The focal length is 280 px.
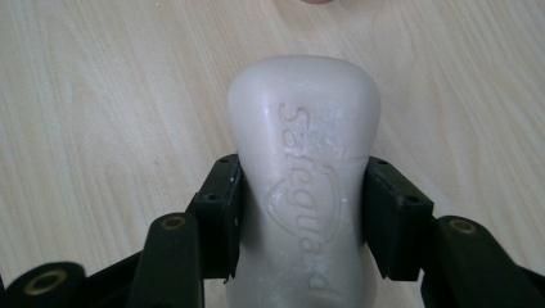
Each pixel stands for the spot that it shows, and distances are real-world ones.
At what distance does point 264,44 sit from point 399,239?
133 millimetres

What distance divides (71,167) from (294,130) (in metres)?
0.14

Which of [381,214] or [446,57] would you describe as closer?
[381,214]

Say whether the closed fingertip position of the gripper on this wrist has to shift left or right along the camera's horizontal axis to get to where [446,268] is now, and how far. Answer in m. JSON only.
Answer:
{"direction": "right", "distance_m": 0.026}

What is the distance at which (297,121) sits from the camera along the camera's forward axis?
0.224 ft

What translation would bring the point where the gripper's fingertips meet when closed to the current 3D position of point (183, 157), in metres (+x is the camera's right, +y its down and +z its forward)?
(-0.058, -0.005, 0.042)

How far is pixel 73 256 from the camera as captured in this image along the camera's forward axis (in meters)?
0.15

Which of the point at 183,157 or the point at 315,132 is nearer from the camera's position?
the point at 315,132

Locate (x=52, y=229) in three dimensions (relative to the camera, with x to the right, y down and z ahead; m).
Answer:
(-0.119, 0.041, 0.150)

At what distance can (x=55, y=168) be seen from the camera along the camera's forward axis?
0.15m

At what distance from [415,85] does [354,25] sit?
0.05 meters

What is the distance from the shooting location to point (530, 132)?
16.0cm

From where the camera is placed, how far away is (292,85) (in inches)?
2.71

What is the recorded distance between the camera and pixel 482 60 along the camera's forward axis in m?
0.17

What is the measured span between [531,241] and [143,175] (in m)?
0.22

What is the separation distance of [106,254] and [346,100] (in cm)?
15.0

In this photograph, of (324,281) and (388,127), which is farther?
(388,127)

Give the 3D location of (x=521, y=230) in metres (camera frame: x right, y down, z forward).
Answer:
(0.139, 0.043, 0.155)

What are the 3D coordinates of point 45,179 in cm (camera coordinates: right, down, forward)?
(-12.5, 1.4, 15.3)

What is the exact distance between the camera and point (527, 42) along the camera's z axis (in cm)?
16.6

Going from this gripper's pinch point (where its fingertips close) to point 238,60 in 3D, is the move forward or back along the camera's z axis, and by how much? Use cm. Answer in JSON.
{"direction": "forward", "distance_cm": 5.0}

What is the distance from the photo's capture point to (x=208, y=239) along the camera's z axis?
0.07 metres

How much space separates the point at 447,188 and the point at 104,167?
192 millimetres

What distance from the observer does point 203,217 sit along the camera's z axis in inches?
2.65

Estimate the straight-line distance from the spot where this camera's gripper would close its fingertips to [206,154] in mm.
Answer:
63
